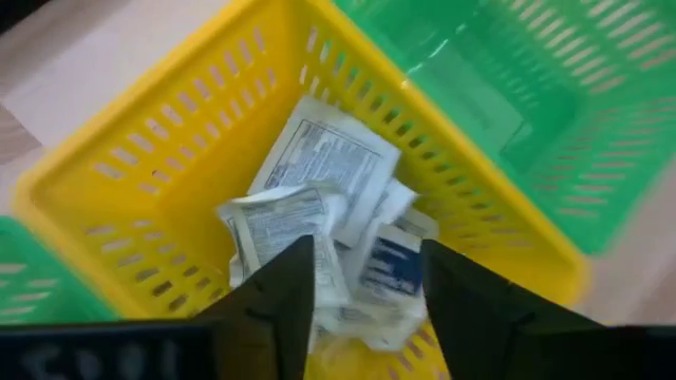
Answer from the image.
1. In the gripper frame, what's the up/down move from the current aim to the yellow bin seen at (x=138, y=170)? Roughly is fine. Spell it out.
Up by two centimetres.
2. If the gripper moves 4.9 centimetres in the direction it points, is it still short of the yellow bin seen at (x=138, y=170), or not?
No.
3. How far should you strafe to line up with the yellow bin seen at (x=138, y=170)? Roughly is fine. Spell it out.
Left by nine centimetres.
